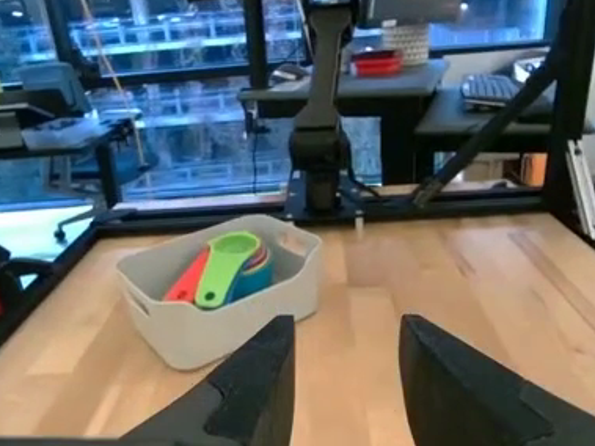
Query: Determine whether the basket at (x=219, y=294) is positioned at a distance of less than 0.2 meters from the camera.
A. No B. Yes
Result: A
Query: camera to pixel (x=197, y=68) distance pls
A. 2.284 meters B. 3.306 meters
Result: B
